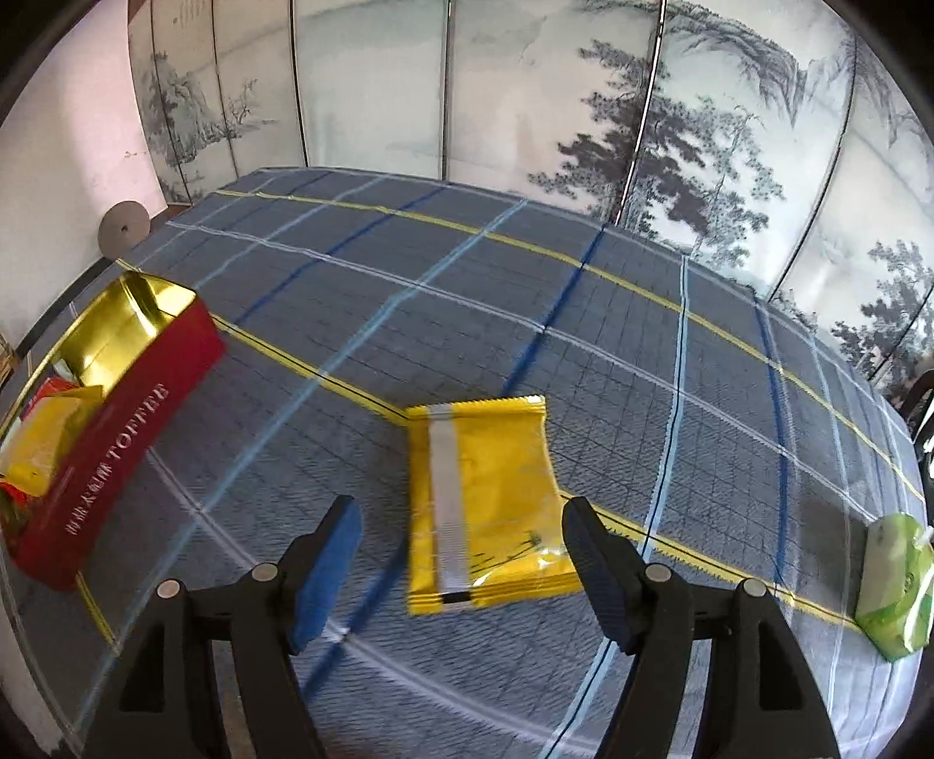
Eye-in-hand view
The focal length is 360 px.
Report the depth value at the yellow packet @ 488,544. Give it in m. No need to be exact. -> 0.14 metres
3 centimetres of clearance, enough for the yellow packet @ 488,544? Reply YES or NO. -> NO
